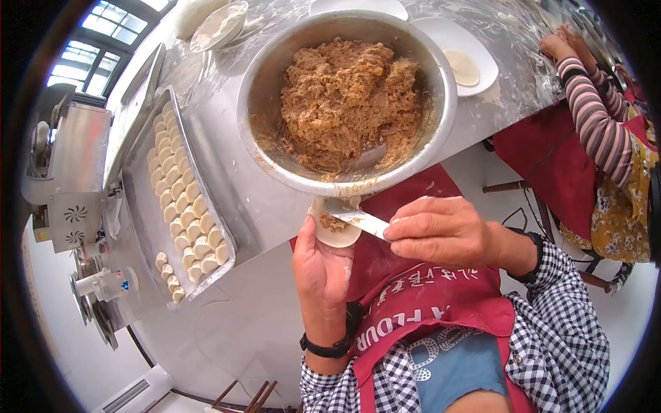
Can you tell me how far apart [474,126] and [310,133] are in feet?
0.84

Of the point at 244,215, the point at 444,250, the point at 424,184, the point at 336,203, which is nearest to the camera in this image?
the point at 444,250

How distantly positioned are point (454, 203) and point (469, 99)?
23.1cm

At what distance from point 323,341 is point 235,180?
29.9 centimetres

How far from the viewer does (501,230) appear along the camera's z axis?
196mm

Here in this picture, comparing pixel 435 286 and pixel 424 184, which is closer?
pixel 435 286

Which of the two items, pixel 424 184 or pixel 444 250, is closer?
pixel 444 250

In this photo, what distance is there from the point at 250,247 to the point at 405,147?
299 millimetres

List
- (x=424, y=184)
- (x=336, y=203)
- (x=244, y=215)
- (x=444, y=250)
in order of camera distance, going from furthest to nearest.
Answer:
(x=424, y=184), (x=244, y=215), (x=336, y=203), (x=444, y=250)

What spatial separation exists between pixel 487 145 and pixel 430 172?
0.59 metres

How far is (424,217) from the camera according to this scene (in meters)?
0.17

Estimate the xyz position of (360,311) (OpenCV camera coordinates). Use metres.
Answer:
(0.025, 0.146, 0.296)

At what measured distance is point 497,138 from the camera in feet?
1.73

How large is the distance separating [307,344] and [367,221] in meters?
0.18

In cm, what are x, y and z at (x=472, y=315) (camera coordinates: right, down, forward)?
(13.1, 10.2, 16.6)

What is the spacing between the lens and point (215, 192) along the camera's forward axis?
35.3cm

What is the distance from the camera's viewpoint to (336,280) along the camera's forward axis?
0.767ft

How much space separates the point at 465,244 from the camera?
6.10 inches

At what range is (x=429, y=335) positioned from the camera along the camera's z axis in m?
0.21

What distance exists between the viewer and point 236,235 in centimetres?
35.6

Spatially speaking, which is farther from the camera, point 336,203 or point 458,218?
point 336,203

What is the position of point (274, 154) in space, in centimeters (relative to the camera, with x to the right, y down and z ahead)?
(-8.9, -7.8, 25.5)

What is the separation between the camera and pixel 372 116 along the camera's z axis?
271 millimetres
